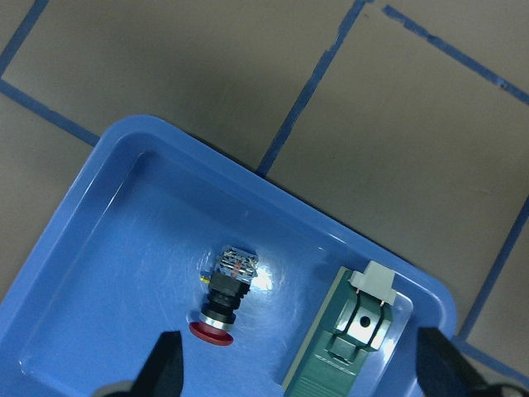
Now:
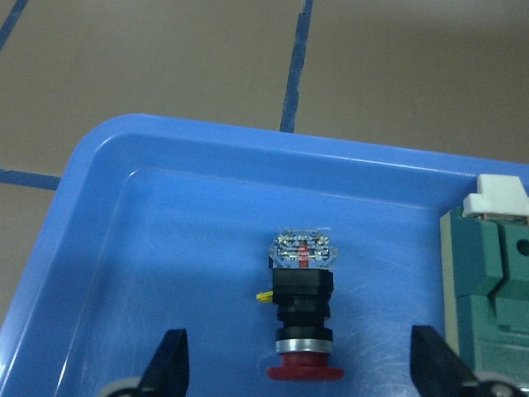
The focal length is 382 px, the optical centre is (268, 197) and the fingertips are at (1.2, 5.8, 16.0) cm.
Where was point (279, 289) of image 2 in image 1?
[213, 285]
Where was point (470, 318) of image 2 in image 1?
[317, 340]
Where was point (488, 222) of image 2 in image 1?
[355, 295]
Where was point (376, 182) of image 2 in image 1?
[311, 230]
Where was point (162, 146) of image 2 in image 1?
[170, 149]
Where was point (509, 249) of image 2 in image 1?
[355, 318]
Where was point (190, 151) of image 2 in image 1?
[191, 160]
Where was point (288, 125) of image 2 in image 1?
[271, 154]
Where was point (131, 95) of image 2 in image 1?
[158, 80]
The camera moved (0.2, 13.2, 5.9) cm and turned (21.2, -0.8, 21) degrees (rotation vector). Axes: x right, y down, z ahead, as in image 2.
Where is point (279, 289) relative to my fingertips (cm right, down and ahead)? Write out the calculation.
In image 1: (213, 285)
Lens distortion: small
Without the rotation = (213, 285) rotated by (-21.2, 0.8, -21) degrees = (279, 469)
Disparity in y = 469 - 289 = 180 px
Pixels from centre = 469 - 197 = 272 px
Depth = (focal length · move down - pixels from centre · move ahead) / disparity = (382 · 13.2 - 272 · 5.9) / 180 = (5042.4 - 1604.8) / 180 = 3437.6 / 180 = 19.1 cm
Right of the camera = (x - centre x) · depth / focal length = (279 - 268) · 19.1 / 382 = 0.6 cm
Down from the camera = (y - centre y) · depth / focal length = (289 - 197) · 19.1 / 382 = 4.6 cm
From the fingertips = (right, down, depth) - fingertips = (0.6, 4.6, 19.1) - (1.2, 5.8, 16.0) = (-0.6, -1.2, 3.1) cm
Would the fingertips close on that exact spot? no
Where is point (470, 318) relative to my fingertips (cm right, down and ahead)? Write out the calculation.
In image 1: (317, 340)
Lens distortion: small
Without the rotation = (317, 340) rotated by (-21.2, 0.8, -21) degrees = (424, 496)
Disparity in y = 496 - 318 = 178 px
Pixels from centre = 496 - 197 = 299 px
Depth = (focal length · move down - pixels from centre · move ahead) / disparity = (382 · 13.2 - 299 · 5.9) / 178 = (5042.4 - 1764.1) / 178 = 3278.3 / 178 = 18.4 cm
Right of the camera = (x - centre x) · depth / focal length = (470 - 268) · 18.4 / 382 = 9.7 cm
Down from the camera = (y - centre y) · depth / focal length = (318 - 197) · 18.4 / 382 = 5.8 cm
From the fingertips = (right, down, depth) - fingertips = (9.7, 5.8, 18.4) - (1.2, 5.8, 16.0) = (8.5, 0.0, 2.4) cm
Would the fingertips close on that exact spot? no
